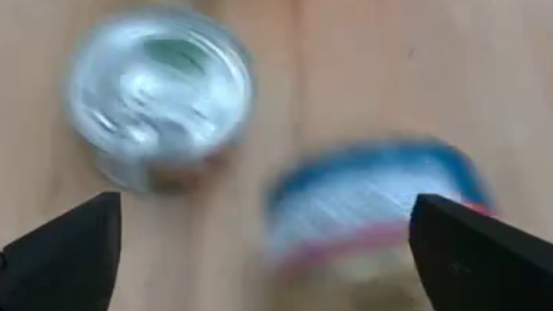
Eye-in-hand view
What distance is the surface at <505, 241> from the camera at? (in mm) Leave out the unit.
83

Let me know the depth of the surface at <445, 6>. (in mm) Leave out the unit.
308

How much distance lies between the surface at <46, 21> and the surface at <396, 104>, point to point? (in mm) Leave out the unit.
198

Work out which of the surface at <100, 167> and the surface at <46, 21> is closer to the camera.
surface at <100, 167>

